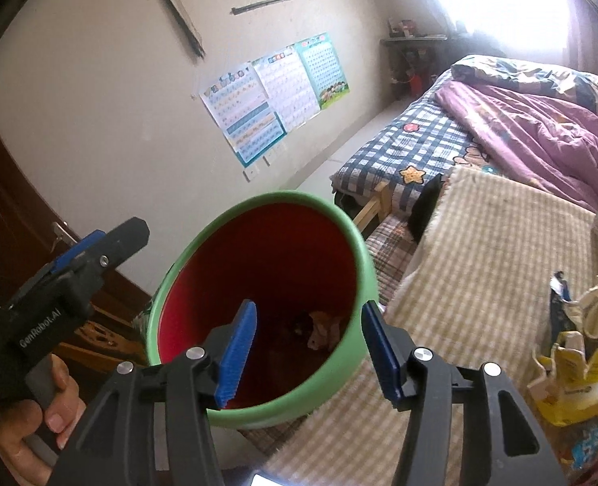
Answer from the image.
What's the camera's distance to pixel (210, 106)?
The range from the camera to pixel (210, 106) is 1166 millimeters.
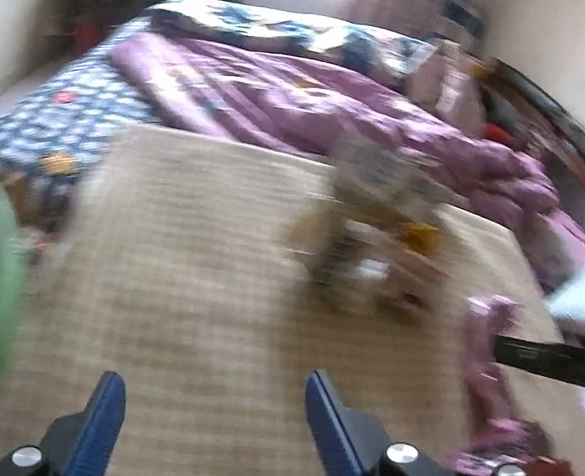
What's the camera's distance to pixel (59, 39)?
The range from the camera to pixel (59, 39) is 2111 millimeters.
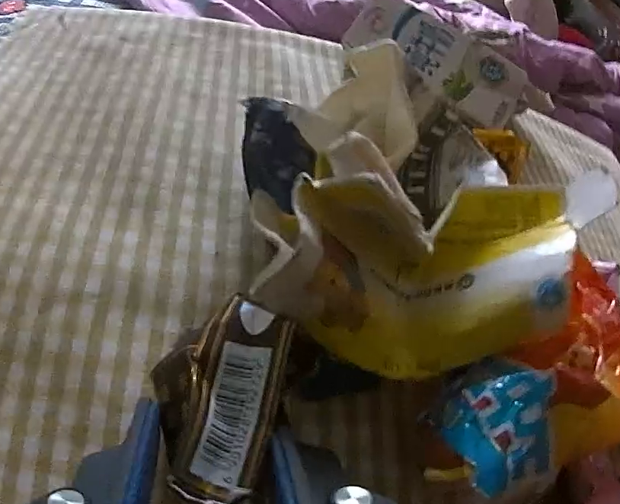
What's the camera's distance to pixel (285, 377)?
The range from the camera to pixel (285, 377) is 113 millimeters.
